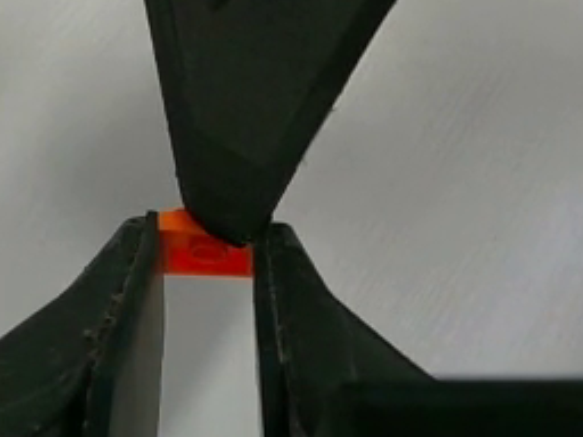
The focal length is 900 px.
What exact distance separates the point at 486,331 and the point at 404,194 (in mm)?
69

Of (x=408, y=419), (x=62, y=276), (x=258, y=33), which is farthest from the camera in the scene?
(x=62, y=276)

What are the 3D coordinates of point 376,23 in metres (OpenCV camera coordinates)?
(0.013, -0.029, 0.131)

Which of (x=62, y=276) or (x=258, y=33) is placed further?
(x=62, y=276)

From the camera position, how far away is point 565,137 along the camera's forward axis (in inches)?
16.80

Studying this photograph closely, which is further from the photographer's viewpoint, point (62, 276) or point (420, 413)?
point (62, 276)

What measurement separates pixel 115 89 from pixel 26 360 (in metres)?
0.319

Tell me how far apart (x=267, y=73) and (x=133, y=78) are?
0.278m

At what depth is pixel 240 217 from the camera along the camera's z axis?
0.441ft

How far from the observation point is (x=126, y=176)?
0.387 meters

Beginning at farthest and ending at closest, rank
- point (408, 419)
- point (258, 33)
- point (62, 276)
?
point (62, 276) → point (258, 33) → point (408, 419)

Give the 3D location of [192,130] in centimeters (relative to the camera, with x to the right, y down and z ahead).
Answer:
(-1.5, -1.3, 13.1)

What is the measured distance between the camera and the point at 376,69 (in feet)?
1.372

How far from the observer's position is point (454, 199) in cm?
41.1

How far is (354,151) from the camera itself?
0.408 m

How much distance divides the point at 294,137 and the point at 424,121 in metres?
0.293

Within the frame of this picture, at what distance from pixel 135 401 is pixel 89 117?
30.9cm

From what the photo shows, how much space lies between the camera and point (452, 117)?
419 millimetres

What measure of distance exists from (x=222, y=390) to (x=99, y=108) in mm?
133

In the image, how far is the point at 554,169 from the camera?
1.385 ft

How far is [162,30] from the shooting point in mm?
129

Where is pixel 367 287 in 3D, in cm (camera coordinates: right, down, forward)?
(3.3, 2.9, 39.6)
